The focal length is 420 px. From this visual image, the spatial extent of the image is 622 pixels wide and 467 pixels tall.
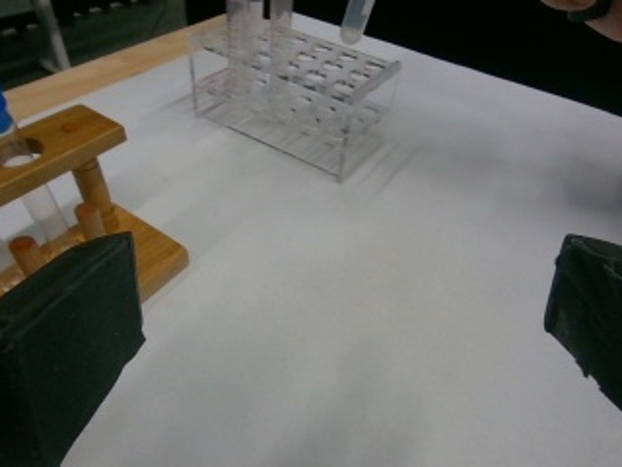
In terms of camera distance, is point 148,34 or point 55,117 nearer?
point 55,117

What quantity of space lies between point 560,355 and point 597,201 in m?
0.171

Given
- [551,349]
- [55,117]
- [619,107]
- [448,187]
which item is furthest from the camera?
[619,107]

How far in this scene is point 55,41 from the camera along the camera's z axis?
5.019 ft

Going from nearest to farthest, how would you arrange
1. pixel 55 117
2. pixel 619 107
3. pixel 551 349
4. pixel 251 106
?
pixel 55 117, pixel 551 349, pixel 251 106, pixel 619 107

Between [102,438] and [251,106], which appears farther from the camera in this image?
[251,106]

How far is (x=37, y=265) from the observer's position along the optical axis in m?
0.175

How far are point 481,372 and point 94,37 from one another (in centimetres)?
225.5

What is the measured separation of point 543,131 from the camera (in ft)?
1.386

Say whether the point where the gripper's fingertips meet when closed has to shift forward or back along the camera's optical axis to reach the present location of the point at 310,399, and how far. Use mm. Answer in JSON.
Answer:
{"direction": "forward", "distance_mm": 96}

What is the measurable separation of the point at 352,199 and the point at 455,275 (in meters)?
0.094

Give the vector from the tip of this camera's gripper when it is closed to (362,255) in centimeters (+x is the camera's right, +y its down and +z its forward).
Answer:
(2.7, 0.7, 16.8)

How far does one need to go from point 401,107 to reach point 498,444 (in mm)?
323

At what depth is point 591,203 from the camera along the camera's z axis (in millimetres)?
346

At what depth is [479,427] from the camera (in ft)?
0.682

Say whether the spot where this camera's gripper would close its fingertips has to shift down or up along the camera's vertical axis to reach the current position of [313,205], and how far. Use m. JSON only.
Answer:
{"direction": "up", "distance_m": 0.028}

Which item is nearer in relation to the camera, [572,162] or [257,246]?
[257,246]

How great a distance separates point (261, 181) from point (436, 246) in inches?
5.44

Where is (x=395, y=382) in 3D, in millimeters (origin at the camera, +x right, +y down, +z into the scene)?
(44, 77, 220)

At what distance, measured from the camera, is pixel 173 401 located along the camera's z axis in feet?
0.663

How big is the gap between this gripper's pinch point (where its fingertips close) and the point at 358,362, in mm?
130

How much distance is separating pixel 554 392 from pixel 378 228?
0.467ft

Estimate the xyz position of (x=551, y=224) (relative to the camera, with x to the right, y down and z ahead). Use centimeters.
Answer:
(18.2, -0.7, 32.2)

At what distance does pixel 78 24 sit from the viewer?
203.6cm

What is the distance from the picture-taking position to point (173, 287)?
24.9 centimetres

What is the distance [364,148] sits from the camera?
0.371 m

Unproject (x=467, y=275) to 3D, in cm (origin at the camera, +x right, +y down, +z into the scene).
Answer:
(10.2, 2.7, 27.8)
